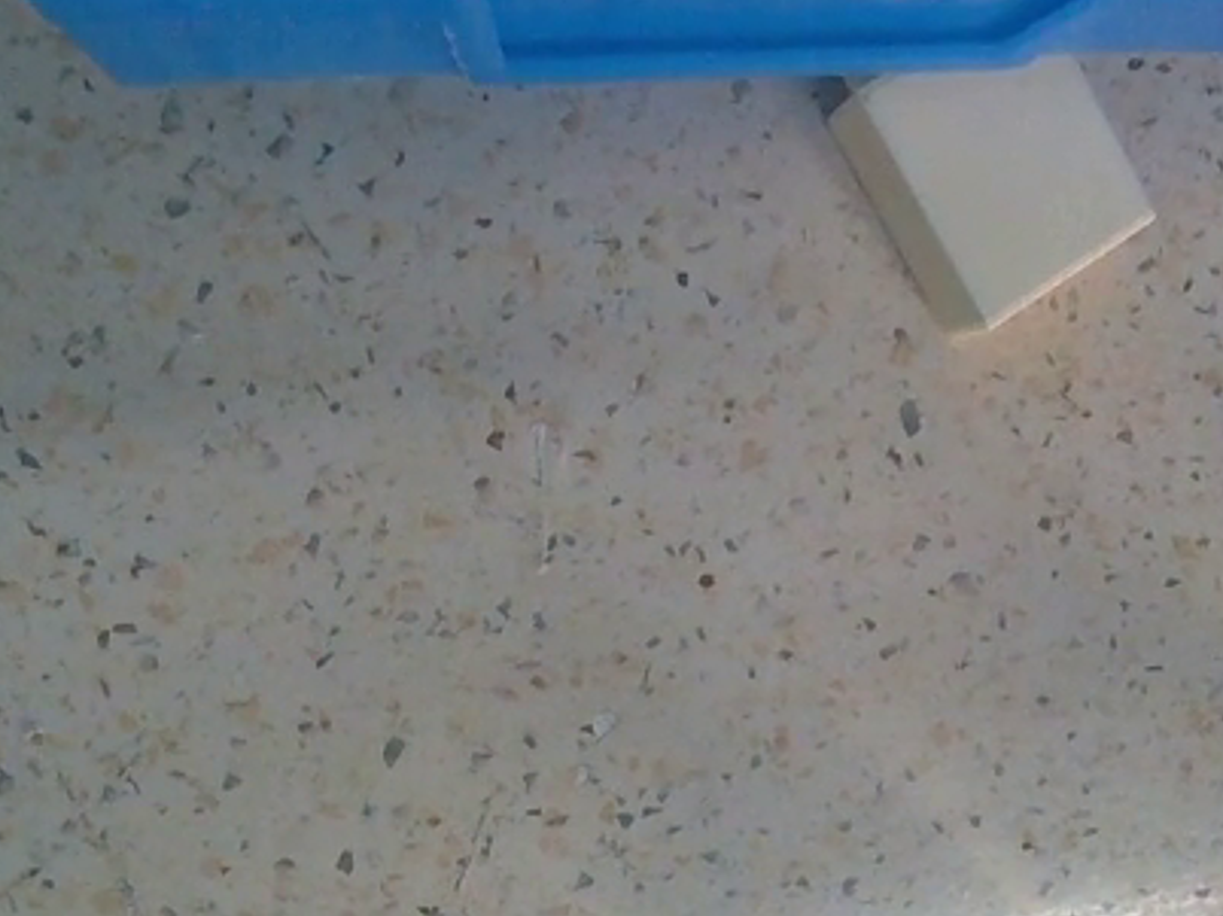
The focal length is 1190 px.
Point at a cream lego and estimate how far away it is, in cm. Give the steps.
Location: (993, 187)
Endpoints: (883, 227), (1098, 106)
Span in pixels = sqrt((1098 - 883)^2 + (227 - 106)^2) = 247 px
Actual span ≈ 3.5 cm
Distance from the camera = focal length * actual span / span in pixels = 1190 * 3.5 / 247 = 16.9 cm
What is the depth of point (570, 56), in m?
0.139
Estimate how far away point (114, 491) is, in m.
0.165
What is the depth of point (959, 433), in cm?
19.0
